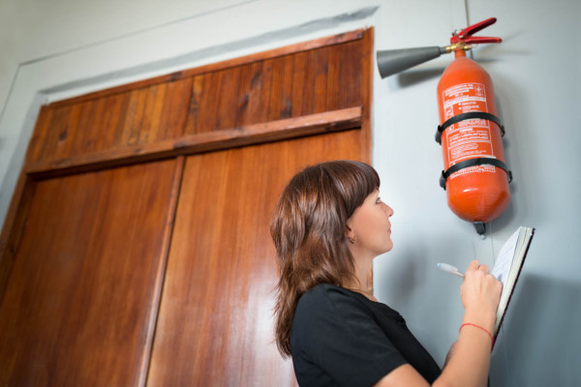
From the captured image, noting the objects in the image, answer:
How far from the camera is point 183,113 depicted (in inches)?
82.4

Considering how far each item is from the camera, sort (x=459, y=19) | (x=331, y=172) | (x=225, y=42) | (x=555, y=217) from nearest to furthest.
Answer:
(x=331, y=172) < (x=555, y=217) < (x=459, y=19) < (x=225, y=42)

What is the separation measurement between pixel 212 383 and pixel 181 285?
392 millimetres

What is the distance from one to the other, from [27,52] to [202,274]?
1.86 m

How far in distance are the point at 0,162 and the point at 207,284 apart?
1403 millimetres

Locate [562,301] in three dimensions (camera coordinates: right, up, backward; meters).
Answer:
(0.69, -0.27, -1.17)

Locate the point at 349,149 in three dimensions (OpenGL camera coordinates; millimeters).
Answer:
(215, 162, -1707)

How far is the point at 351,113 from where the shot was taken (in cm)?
170

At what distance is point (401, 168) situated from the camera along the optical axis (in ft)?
4.96

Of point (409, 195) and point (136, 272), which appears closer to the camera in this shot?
point (409, 195)

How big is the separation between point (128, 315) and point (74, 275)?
0.37 m

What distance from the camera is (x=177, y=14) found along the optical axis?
236 cm

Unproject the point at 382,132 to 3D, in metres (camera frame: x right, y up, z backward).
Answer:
(0.32, 0.21, -1.61)

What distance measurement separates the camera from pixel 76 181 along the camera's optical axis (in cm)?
225

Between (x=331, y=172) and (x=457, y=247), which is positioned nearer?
(x=331, y=172)

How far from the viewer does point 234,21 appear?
218 cm

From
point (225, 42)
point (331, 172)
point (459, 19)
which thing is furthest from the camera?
point (225, 42)

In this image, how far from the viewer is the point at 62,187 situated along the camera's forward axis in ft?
7.43

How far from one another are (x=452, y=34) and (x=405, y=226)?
678 millimetres

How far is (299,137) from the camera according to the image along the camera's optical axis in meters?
1.84

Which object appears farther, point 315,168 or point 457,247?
point 457,247

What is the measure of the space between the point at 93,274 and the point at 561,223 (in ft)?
5.70

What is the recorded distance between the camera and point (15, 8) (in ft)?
9.36
